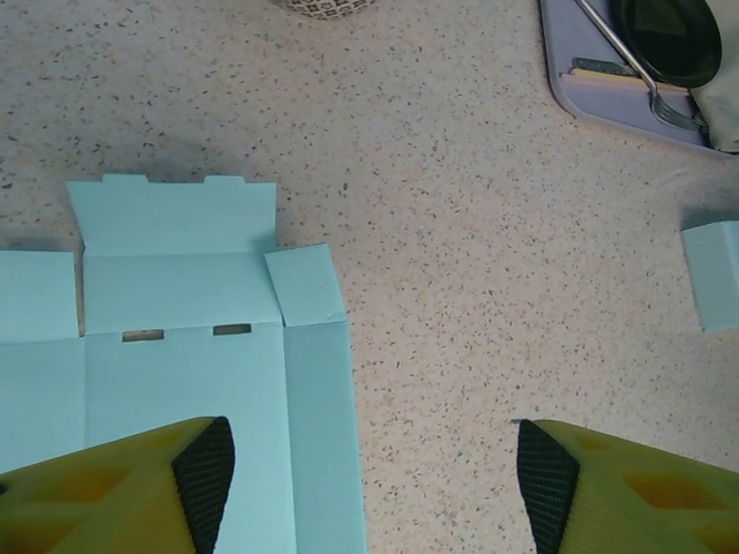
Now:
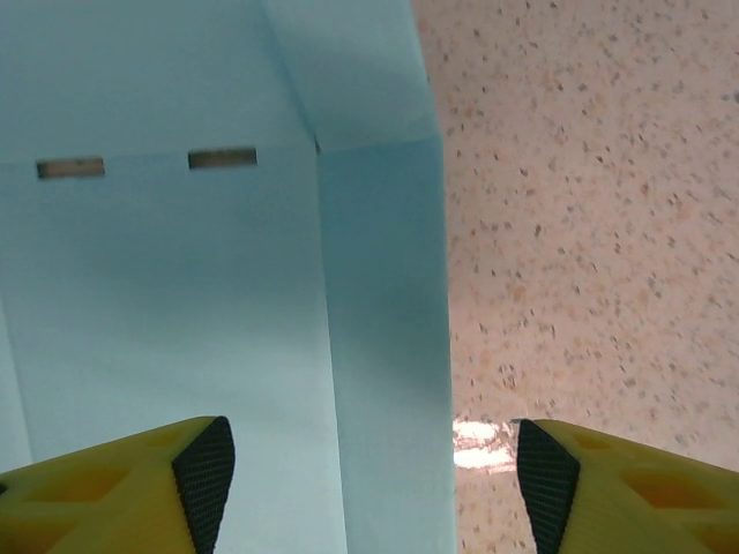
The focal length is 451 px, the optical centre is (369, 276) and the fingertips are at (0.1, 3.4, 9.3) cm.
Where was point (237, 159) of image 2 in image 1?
[240, 330]
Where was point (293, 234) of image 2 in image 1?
[270, 369]
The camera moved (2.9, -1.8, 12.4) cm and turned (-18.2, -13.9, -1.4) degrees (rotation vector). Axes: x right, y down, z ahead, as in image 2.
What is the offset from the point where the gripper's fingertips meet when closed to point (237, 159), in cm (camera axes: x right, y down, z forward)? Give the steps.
In image 1: (240, 330)
Lens distortion: small
Corrected for the turn = (240, 330) rotated by (18.2, 13.9, 1.4) degrees = (353, 183)
Disparity in x = 353 - 237 = 116 px
Pixels from centre = 353 - 369 = -16 px
Depth = (focal length * move right - pixels from centre * move ahead) / disparity = (451 * 2.9 - (-16) * 12.4) / 116 = (1307.9 - (-198.4)) / 116 = 1506.3 / 116 = 13.0 cm
Right of the camera = (x - centre x) * depth / focal length = (237 - 369) * 13.0 / 451 = -3.8 cm
Down from the camera = (y - centre y) * depth / focal length = (159 - 276) * 13.0 / 451 = -3.4 cm
From the fingertips = (right, down, depth) - fingertips = (-3.8, -3.4, 13.0) - (0.1, 3.4, 9.3) = (-3.9, -6.8, 3.7) cm
Would closing now pinch that exact spot? no
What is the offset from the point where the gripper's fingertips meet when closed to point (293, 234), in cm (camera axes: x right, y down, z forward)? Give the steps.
In image 1: (270, 369)
Lens distortion: small
Corrected for the turn = (270, 369) rotated by (18.2, 13.9, 1.4) degrees = (382, 222)
Disparity in x = 382 - 293 = 89 px
Pixels from centre = 382 - 369 = 13 px
Depth = (focal length * move right - pixels from centre * move ahead) / disparity = (451 * 2.9 - 13 * 12.4) / 89 = (1307.9 - 161.2) / 89 = 1146.7 / 89 = 12.9 cm
Right of the camera = (x - centre x) * depth / focal length = (293 - 369) * 12.9 / 451 = -2.2 cm
Down from the camera = (y - centre y) * depth / focal length = (234 - 276) * 12.9 / 451 = -1.2 cm
From the fingertips = (right, down, depth) - fingertips = (-2.2, -1.2, 12.9) - (0.1, 3.4, 9.3) = (-2.3, -4.6, 3.6) cm
Would closing now pinch that exact spot? no
